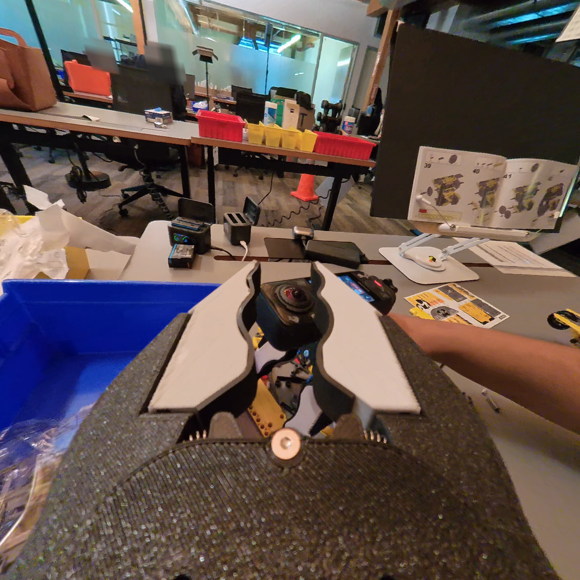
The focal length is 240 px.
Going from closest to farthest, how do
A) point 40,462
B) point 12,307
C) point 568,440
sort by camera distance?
point 40,462
point 12,307
point 568,440

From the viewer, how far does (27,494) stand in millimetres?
155

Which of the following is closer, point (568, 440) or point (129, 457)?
point (129, 457)

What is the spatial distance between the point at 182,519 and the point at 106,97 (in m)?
4.477

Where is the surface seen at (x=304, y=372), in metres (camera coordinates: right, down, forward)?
(0.020, 0.110, 0.324)

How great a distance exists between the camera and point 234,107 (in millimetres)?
4463

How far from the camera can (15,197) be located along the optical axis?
2001mm

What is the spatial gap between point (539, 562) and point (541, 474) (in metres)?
0.368

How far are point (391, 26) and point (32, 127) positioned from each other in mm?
6646

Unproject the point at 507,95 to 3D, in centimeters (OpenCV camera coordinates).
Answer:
(38.4, -34.4, 43.0)

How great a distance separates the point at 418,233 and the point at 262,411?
3.121 metres

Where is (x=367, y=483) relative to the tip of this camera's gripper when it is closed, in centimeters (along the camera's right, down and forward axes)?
(1.5, 5.1, -10.6)

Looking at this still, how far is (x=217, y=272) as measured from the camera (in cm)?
46.9

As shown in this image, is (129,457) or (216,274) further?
(216,274)

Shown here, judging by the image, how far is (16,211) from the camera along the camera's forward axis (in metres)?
1.744

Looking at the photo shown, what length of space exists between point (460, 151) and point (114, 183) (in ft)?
10.832

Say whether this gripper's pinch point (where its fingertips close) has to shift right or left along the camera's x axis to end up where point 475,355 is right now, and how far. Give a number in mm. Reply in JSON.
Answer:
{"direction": "right", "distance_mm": 176}

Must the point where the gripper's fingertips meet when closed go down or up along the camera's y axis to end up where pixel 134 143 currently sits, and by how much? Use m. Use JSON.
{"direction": "up", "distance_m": 0.827}

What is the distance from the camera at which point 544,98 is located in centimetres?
44.5

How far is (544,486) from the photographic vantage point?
261 millimetres

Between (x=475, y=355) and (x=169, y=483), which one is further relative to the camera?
(x=475, y=355)

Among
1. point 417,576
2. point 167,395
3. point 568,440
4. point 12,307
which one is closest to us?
point 417,576

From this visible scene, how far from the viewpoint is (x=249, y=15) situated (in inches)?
194.52

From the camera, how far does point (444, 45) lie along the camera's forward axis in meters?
0.392

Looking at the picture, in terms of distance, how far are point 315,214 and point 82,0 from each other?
17.813 ft

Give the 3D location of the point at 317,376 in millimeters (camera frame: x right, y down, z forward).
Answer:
(9, 27, 75)

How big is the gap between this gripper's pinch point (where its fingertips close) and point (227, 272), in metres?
0.345
